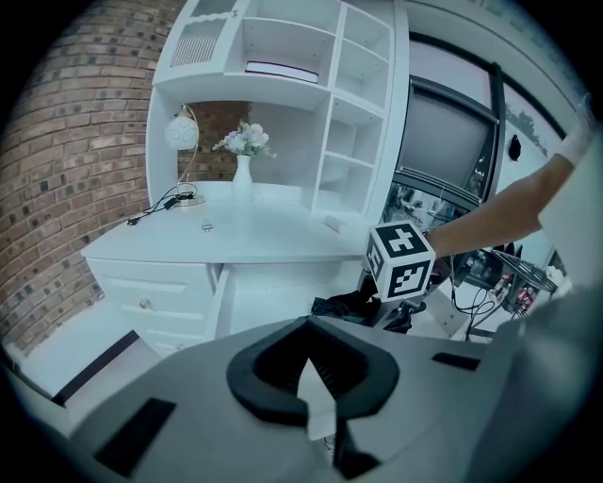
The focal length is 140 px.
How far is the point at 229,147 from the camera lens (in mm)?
475

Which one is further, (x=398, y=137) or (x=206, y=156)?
(x=206, y=156)

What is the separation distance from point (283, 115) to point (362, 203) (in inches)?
27.26

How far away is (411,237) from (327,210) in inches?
20.29

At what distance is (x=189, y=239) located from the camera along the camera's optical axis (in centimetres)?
26.0

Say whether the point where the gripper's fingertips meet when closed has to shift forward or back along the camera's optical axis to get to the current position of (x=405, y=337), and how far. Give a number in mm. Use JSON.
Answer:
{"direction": "back", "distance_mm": 46}

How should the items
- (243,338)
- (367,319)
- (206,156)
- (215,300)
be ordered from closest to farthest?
1. (243,338)
2. (215,300)
3. (367,319)
4. (206,156)

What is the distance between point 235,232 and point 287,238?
0.418 ft

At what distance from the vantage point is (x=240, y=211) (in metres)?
0.467

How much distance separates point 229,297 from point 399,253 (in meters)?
0.297

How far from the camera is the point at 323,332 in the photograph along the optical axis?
3.26 inches

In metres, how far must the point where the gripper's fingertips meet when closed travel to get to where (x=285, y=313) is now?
0.213

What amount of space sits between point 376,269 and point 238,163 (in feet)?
2.072

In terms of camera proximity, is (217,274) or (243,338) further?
(217,274)

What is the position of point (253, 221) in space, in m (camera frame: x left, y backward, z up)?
(0.148, -0.402, 0.067)

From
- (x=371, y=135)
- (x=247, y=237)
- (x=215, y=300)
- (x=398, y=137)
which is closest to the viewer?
(x=215, y=300)

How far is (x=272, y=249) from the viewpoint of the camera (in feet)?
0.898

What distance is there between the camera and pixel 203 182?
0.606 m

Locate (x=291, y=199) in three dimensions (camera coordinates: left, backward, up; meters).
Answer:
(0.069, -0.759, 0.244)

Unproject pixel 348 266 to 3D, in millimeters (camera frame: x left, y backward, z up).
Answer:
(-114, -358, -59)

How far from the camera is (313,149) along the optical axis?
1.894 ft

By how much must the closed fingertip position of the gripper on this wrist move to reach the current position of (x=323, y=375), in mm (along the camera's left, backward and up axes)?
(-7, 27, -45)

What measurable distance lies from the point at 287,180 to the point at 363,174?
1.501ft

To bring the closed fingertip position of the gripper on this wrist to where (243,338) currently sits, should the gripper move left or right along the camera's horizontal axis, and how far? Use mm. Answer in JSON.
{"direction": "left", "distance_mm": 45}

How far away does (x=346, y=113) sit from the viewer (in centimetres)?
51.1

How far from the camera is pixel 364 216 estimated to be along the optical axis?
0.680 meters

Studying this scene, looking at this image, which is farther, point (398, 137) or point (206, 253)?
point (398, 137)
